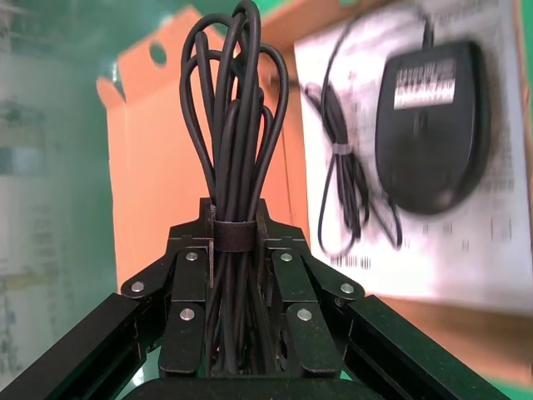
the mouse longest dimension - 0.10 m
the mouse camera distance - 0.22 m
